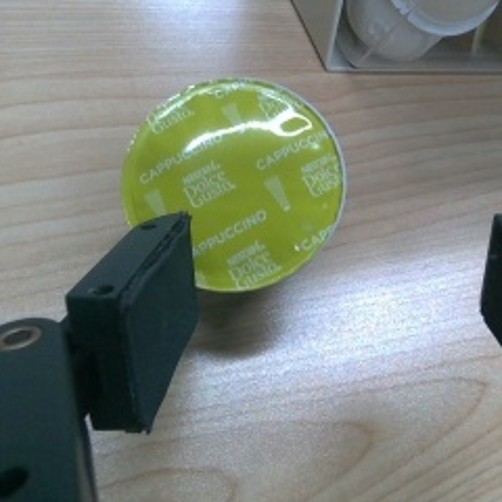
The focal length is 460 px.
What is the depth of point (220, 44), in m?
0.188
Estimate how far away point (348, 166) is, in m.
0.168
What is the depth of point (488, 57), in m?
0.219
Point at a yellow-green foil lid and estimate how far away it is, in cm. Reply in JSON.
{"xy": [233, 162], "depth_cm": 9.9}
